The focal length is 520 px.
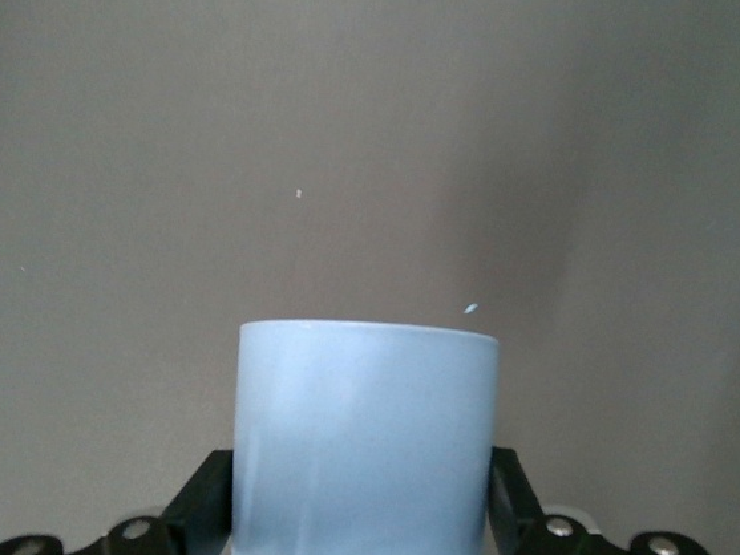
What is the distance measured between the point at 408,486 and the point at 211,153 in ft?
1.05

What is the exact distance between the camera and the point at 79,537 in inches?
15.19

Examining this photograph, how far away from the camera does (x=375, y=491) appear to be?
4.65 inches

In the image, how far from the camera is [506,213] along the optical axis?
0.38 meters

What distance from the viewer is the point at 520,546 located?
10.1cm

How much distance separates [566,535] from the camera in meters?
0.10

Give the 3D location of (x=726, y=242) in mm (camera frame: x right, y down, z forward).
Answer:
(271, -27, 380)

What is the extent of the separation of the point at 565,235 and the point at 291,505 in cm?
31.8

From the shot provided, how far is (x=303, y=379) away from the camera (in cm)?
12.3

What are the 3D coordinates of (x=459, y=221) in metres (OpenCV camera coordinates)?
(0.066, -0.041, 0.379)

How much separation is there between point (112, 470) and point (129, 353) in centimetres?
9.0

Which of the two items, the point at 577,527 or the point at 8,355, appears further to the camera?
the point at 8,355

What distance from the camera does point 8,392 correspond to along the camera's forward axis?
1.256 feet

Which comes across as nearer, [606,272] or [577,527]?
[577,527]

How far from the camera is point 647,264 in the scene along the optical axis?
14.97 inches

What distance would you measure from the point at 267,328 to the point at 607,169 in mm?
334

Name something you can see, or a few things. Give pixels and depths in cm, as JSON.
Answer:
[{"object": "cup", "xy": [366, 464], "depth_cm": 11.8}]
